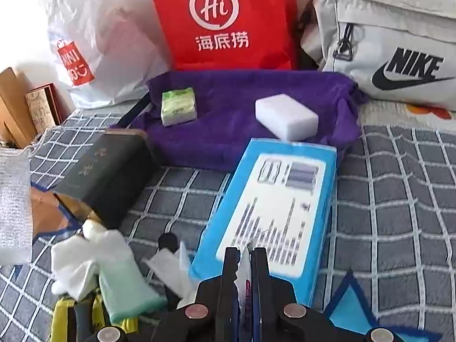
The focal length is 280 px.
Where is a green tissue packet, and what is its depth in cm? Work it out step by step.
Pixel: (179, 107)
Opposite edges: (160, 109), (196, 104)
Size in the image = √((196 − 160)² + (109 − 104)²) = 36 px
Real size ≈ 5.6 cm
Depth = focal length × real size / size in the image = 280 × 5.6 / 36 = 43.6 cm
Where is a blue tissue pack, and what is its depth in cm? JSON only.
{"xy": [276, 211], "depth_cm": 21.8}
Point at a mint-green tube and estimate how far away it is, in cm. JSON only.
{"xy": [128, 284], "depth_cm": 21.7}
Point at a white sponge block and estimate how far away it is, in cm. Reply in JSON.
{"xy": [287, 118], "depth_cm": 33.7}
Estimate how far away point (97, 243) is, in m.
0.245
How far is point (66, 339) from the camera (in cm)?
19.5
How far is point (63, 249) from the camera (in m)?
0.231
